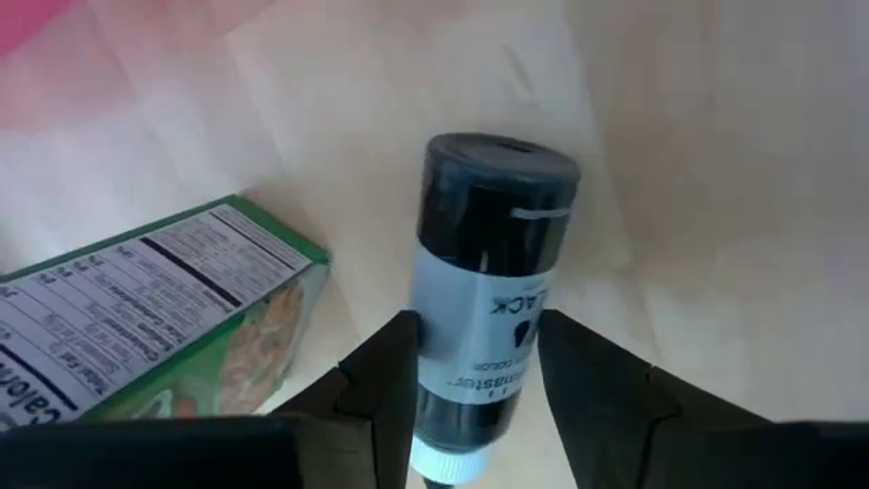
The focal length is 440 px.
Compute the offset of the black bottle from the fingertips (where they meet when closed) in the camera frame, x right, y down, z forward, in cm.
(0.1, -3.2, -2.7)
